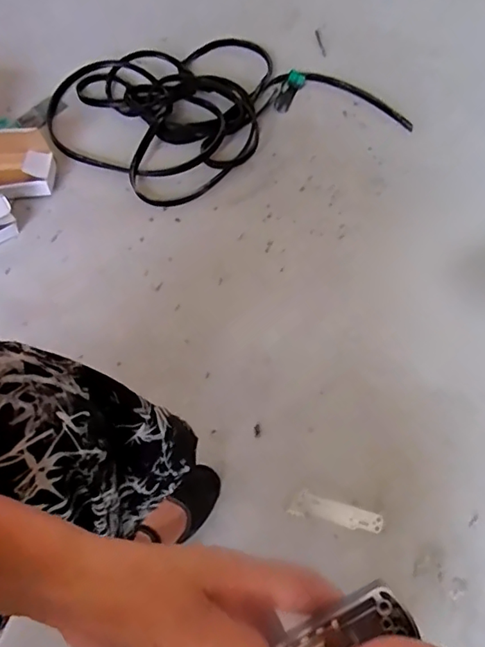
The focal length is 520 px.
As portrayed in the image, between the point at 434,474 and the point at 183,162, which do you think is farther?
the point at 183,162

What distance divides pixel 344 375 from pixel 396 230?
1.197ft

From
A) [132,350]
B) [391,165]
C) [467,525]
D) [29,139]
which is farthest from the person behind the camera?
[391,165]

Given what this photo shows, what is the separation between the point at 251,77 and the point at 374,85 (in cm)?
33.5

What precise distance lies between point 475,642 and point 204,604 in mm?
656

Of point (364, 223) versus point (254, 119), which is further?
point (254, 119)

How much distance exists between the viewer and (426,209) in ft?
3.67

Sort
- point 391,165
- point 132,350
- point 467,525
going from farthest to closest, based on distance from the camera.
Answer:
point 391,165, point 132,350, point 467,525

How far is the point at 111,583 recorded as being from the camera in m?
0.22

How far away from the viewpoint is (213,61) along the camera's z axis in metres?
1.41

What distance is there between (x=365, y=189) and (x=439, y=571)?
77.0cm

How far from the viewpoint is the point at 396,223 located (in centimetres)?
109.7

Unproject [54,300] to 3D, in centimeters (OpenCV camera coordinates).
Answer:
(-35.7, -4.5, 98.1)

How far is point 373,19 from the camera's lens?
1518 millimetres

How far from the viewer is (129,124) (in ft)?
4.07

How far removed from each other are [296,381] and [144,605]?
68.5 cm

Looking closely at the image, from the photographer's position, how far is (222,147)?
3.872ft

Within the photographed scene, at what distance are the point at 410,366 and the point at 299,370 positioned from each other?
0.662 feet

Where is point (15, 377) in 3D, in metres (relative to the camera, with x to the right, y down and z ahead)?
(-0.140, 0.033, 0.317)

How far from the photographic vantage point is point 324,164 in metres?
1.18

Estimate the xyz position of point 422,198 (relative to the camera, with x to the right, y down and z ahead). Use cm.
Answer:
(39.8, -27.8, 114.1)

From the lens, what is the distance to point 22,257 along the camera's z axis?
102.3 centimetres

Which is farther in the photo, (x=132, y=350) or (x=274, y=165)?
(x=274, y=165)
